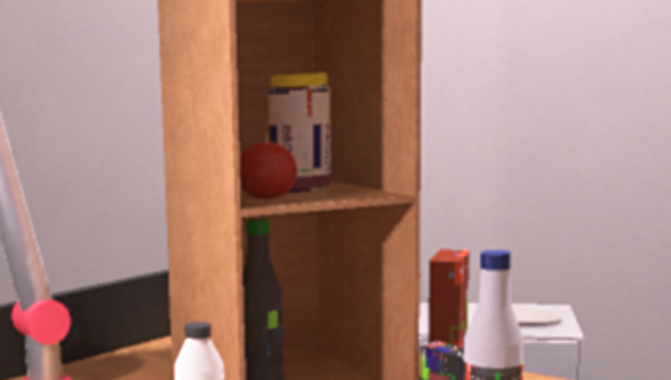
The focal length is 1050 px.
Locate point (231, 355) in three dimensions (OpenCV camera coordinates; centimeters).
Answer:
(-12.5, 20.1, 127.6)

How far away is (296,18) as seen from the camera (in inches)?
61.20

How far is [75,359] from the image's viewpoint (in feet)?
5.158

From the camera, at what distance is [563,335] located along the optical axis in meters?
2.382

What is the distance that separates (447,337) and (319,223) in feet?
0.936

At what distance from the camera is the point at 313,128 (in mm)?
1400

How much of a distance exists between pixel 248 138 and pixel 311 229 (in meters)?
0.169

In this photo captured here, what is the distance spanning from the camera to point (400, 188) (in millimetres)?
1362

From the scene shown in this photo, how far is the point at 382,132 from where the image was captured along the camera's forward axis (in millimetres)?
1397

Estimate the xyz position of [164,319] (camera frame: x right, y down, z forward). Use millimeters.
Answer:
(-279, 213, 1720)

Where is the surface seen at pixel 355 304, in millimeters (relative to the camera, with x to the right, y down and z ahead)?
(27, 159, 1496)

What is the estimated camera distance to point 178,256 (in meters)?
1.458

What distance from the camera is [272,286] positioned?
1367mm

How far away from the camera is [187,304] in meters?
1.430
